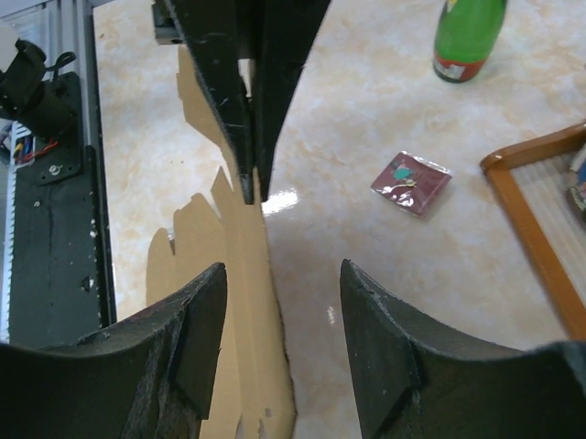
Is it point column 42, row 44 or point column 513, row 155 that's closer to the camera? Answer in a sentence.
Measured from the camera, the closer of point column 42, row 44 and point column 513, row 155 is point column 513, row 155.
Is it point column 368, row 380 or point column 212, row 182 that's closer to the camera? Answer in a sentence.
Measured from the camera, the closer of point column 368, row 380 and point column 212, row 182 is point column 368, row 380.
Is it the green bottle at column 467, row 36 or point column 503, row 34 that's closer to the camera? Answer in a sentence.
Measured from the camera, the closer of the green bottle at column 467, row 36 and point column 503, row 34 is the green bottle at column 467, row 36.
Is it the small dark-red square card at column 411, row 180 or point column 202, row 151 that's closer to the camera? Answer in a sentence.
Measured from the camera, the closer of the small dark-red square card at column 411, row 180 and point column 202, row 151 is the small dark-red square card at column 411, row 180.
i need the depth for point column 29, row 171
Answer in a sentence.
The estimated depth of point column 29, row 171 from the camera is 0.511 meters.
